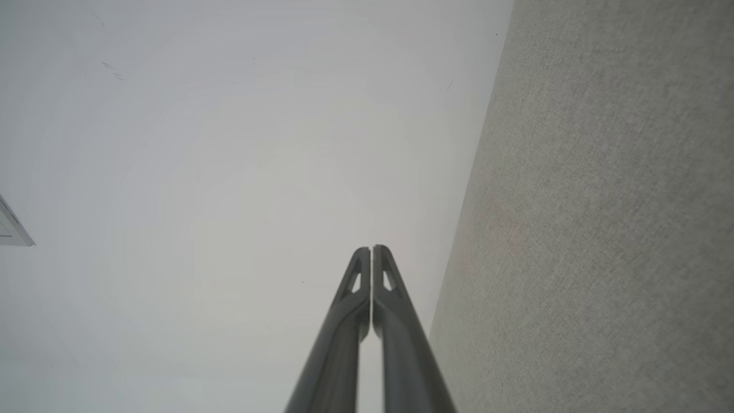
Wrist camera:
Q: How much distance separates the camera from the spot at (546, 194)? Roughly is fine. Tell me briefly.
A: I'd say 22 centimetres.
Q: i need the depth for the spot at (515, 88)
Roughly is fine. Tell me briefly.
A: Roughly 28 centimetres.
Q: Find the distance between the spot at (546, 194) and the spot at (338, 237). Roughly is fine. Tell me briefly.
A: The distance is about 48 centimetres.
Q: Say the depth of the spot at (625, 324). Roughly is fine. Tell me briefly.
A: 15 centimetres from the camera.
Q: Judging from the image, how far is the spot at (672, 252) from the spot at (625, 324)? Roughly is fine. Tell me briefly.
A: Looks like 5 centimetres.
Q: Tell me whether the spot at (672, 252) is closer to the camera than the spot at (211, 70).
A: yes
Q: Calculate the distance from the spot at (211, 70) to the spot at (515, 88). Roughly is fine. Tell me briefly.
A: Straight line: 47 centimetres.
